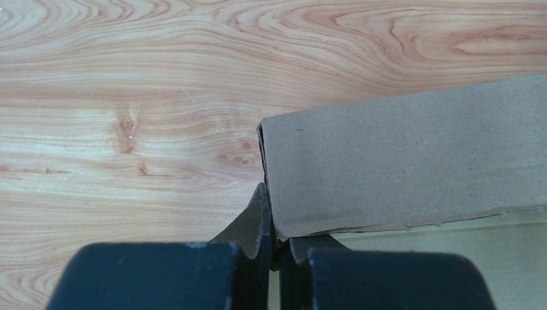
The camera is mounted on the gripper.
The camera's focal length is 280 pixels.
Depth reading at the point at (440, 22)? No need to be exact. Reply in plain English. Somewhere near 191mm.
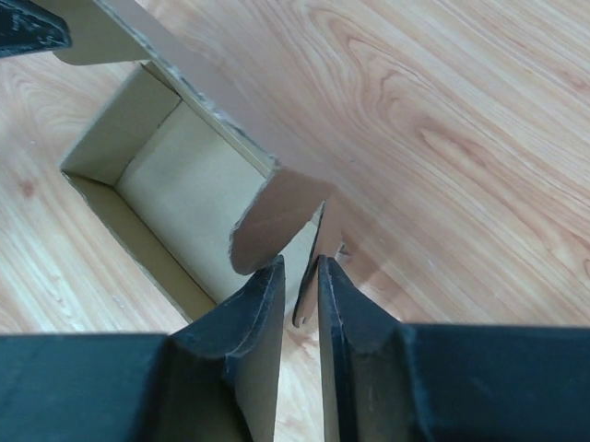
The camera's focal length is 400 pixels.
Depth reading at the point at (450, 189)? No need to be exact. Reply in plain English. Somewhere near 250mm.
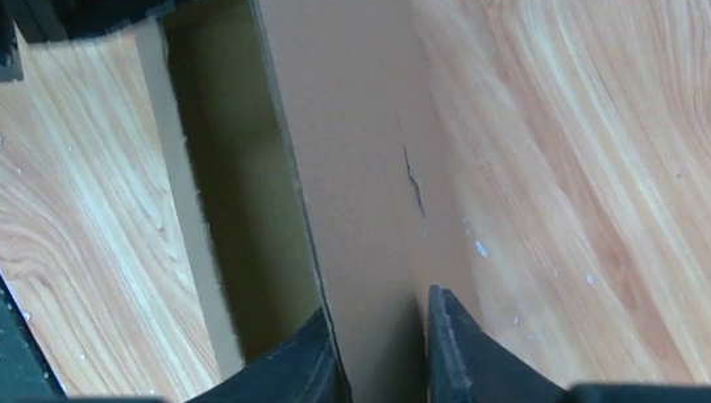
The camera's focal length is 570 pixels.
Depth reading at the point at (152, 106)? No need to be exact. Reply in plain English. Somewhere near 279mm.
